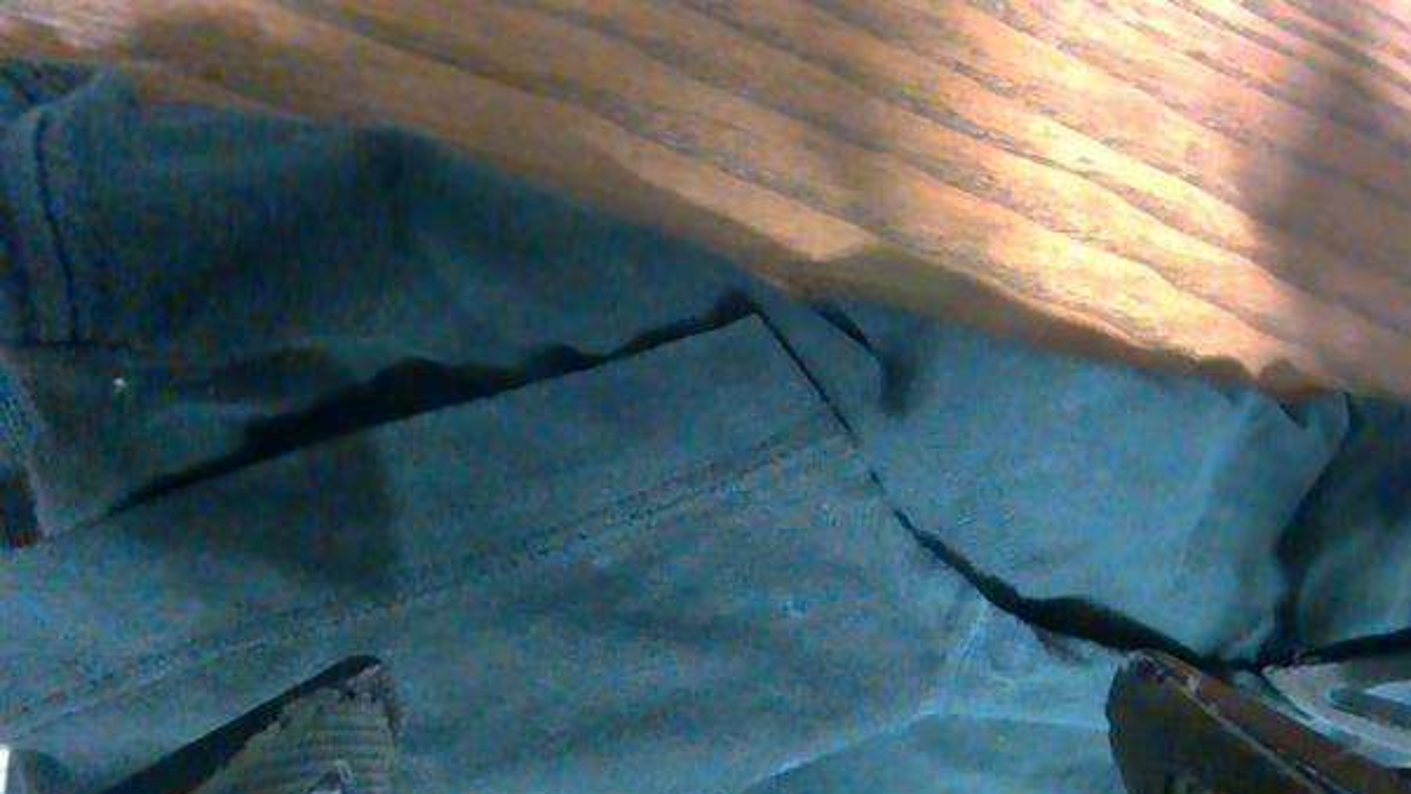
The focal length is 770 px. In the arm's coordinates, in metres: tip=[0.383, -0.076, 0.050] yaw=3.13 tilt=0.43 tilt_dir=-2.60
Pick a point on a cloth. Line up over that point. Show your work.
Cloth: at (747, 543)
Where the gripper would land: (663, 559)
Offset right in the image ≈ 0.015 m
Offset up in the image ≈ 0.001 m
Image right, in the arm's axes = (cos(yaw), sin(yaw)) = (cos(3.13), sin(3.13)) = (-1.000, 0.012)
Image up, in the arm's axes = (-sin(yaw), cos(yaw)) = (-0.012, -1.000)
Move = offset right × image right + offset up × image up = 0.015 × (-1.000, 0.012) + 0.001 × (-0.012, -1.000) = (-0.015, -0.001) m
Goal = tip + move = (0.383, -0.076) + (-0.015, -0.001) = (0.368, -0.077) m
Length of the move = √((-0.015)² + (-0.001)²) = 0.015 m
Lined up to begin with (within 0.02 m)? 0.015 < 0.02, so yes
